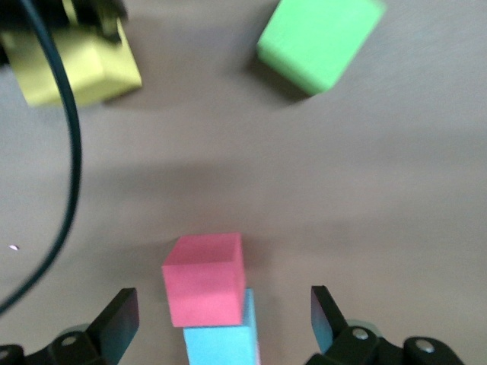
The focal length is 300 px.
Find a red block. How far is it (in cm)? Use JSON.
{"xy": [203, 274], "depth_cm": 22.0}
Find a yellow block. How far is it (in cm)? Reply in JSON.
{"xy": [102, 71], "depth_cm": 18.7}
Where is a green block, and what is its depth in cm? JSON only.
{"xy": [312, 38], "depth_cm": 19.1}
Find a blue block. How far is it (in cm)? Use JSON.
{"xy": [222, 345], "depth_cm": 23.8}
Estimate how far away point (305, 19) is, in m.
0.189
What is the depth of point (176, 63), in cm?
25.4
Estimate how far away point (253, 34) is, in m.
0.245
